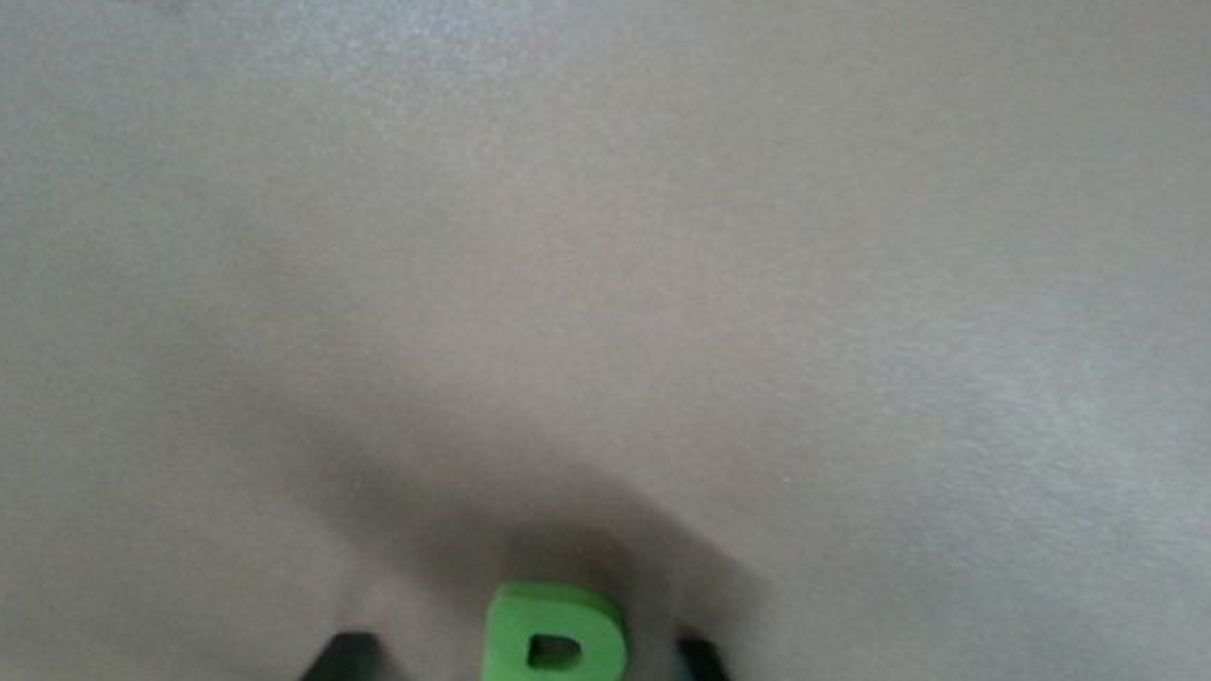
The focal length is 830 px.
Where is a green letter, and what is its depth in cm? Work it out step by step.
Pixel: (556, 654)
Opposite edges: (485, 667), (618, 679)
Size in the image = sqrt((618 - 485)^2 + (679 - 667)^2) = 134 px
Actual size ≈ 2.3 cm
Distance = focal length * actual size / size in the image = 830 * 2.3 / 134 = 14.2 cm
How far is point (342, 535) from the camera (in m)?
0.15
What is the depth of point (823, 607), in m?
0.15
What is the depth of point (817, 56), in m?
0.13
